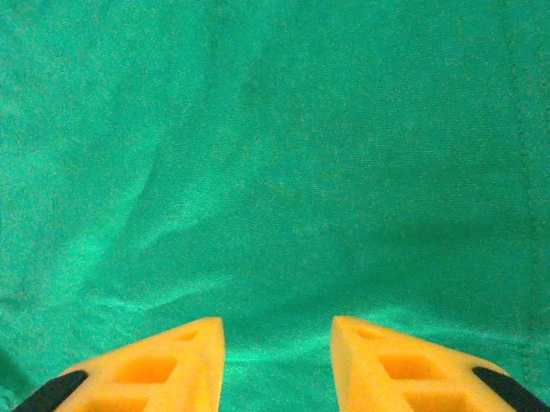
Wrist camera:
the surface at column 443, row 348 camera depth: 7.0 cm
real distance the surface at column 495, row 197 to the surface at column 16, row 110: 26.2 cm
the surface at column 292, row 42 to the surface at column 201, row 159 dist: 6.0 cm
the surface at column 495, row 197 distance to camera: 9.6 cm
the surface at column 292, row 42 vs the surface at column 16, row 110 nearer: The surface at column 292, row 42
the surface at column 153, row 228 or the surface at column 243, row 119 nearer camera: The surface at column 243, row 119
measured distance the surface at column 243, row 119 to the surface at column 443, row 348: 10.1 cm
